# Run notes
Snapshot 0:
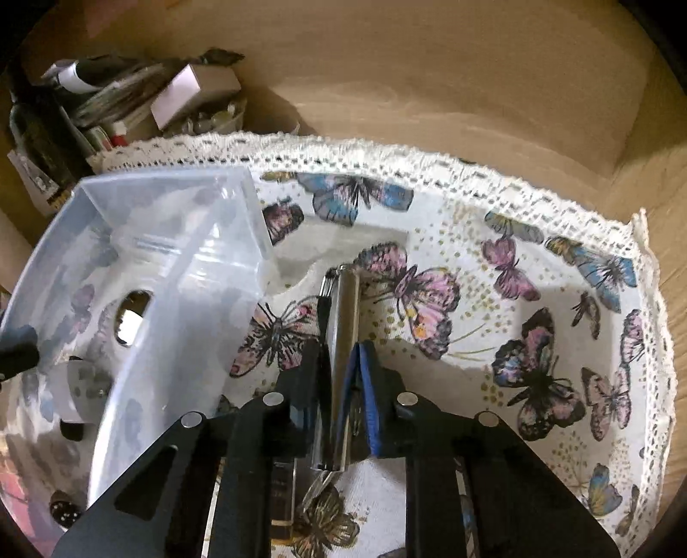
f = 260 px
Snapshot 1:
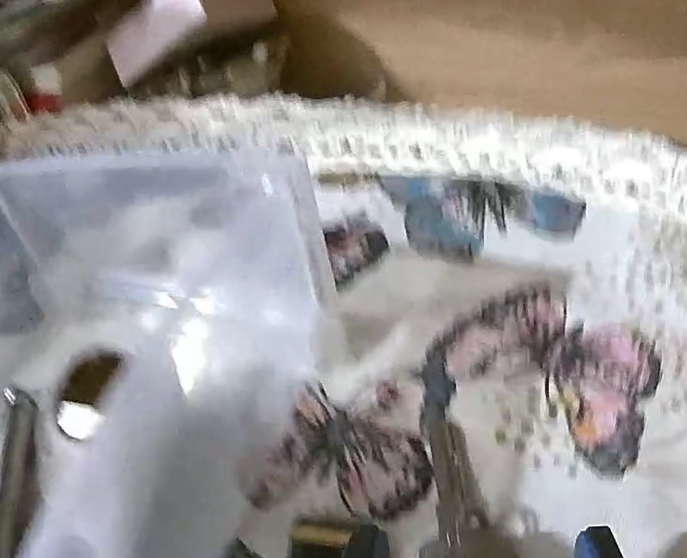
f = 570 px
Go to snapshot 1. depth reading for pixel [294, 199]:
15.5 cm.
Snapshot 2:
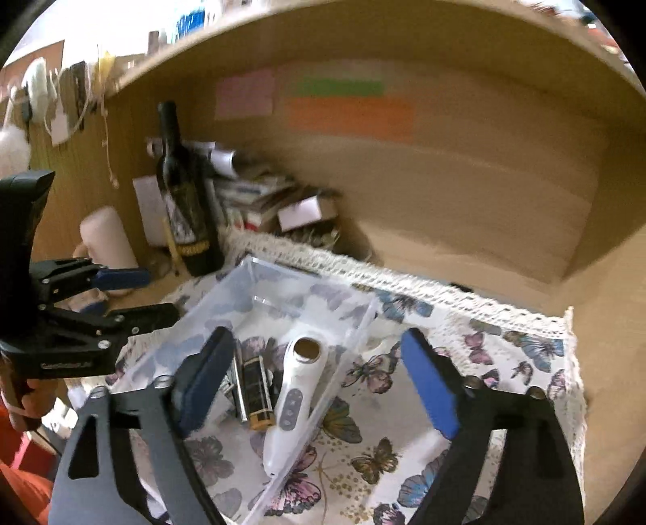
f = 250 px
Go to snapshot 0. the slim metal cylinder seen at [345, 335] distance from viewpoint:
11.6 cm.
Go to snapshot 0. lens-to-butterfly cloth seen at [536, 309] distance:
13.8 cm.
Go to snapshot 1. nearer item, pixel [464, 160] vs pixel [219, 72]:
Pixel [464, 160].
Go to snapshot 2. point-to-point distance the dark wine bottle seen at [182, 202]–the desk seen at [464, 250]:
44.7 cm.
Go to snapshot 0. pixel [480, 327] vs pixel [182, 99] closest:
Pixel [480, 327].
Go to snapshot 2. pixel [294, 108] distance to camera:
35.7 cm.
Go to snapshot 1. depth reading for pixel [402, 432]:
17.0 cm.
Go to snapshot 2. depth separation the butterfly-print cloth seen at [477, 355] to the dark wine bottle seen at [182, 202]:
6.5 cm.
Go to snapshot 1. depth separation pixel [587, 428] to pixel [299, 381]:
3.4 cm.
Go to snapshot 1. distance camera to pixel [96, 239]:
22.2 cm.
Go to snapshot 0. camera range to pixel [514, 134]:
19.3 cm.
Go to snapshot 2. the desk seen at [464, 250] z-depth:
35.8 cm.
